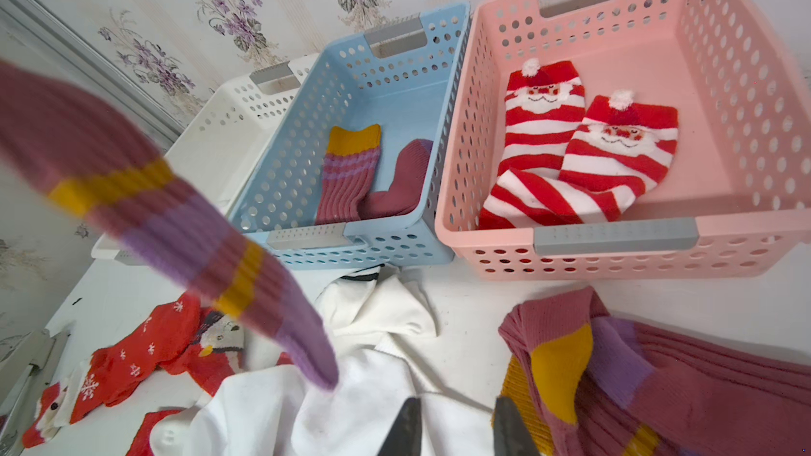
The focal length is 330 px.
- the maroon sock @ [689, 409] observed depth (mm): 162
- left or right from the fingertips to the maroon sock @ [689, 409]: right
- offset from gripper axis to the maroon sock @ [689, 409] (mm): right 118, down 60
